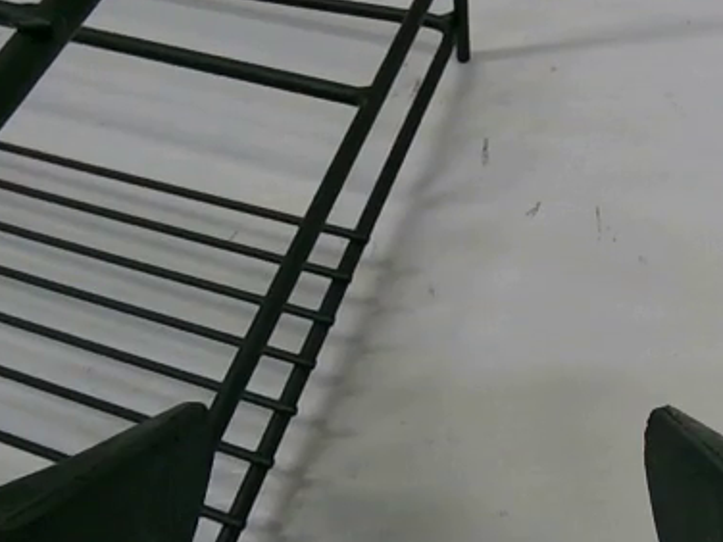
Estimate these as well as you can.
Query: Does pixel 329,427 appear closer to the camera than pixel 16,60 in this picture?
Result: No
Query: Tell me if pixel 56,20 is beyond 20cm from the camera.
Result: No
Query: What's the depth of pixel 74,429 in this frame? Use cm.
Result: 22cm
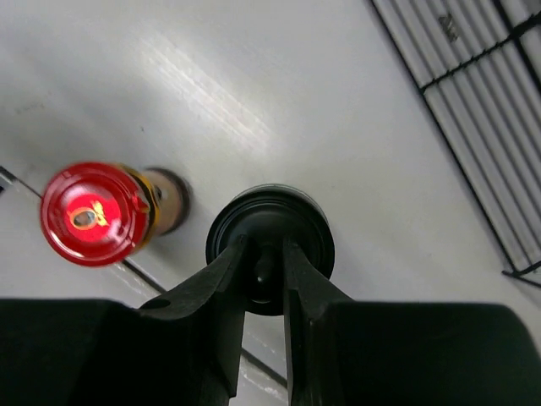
Query: Does pixel 220,287 appear closer to the camera than pixel 131,13 in this picture?
Result: Yes
Query: Tell me if pixel 90,166 is beyond 10cm from the camera.
Result: Yes
Query: What's the depth of pixel 462,64 in this frame? Use cm.
Result: 32cm
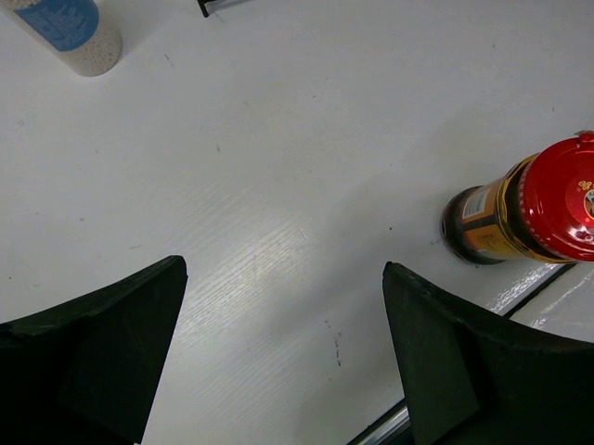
Query: Does pixel 442,344 appear closer to the camera than pixel 274,197 in this picture?
Result: Yes
Query: Tell me if pixel 470,219 is beyond 61cm from the camera.
Result: No
Query: What's the depth of pixel 303,381 in this frame? Use cm.
Result: 31cm
